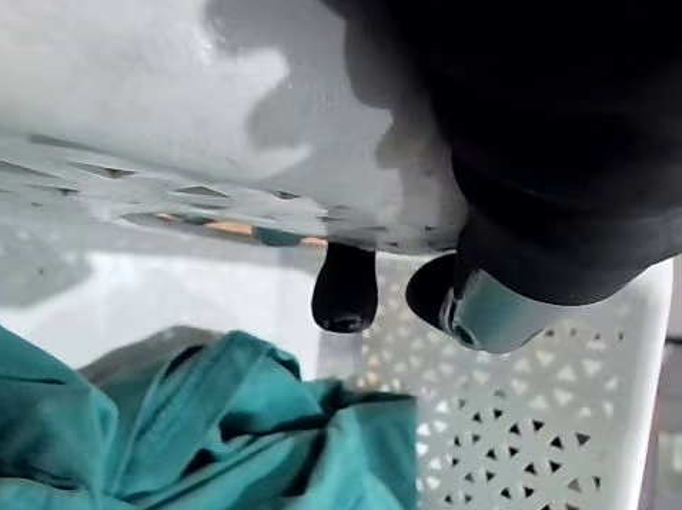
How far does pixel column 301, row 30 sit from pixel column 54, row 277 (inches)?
6.2 in.

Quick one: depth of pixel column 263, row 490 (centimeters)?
17.5 cm.

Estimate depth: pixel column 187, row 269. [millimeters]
200 mm.

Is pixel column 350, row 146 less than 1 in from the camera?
Nope.

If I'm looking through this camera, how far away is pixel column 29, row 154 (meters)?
0.061 m.

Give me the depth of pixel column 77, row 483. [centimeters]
11.7 cm.

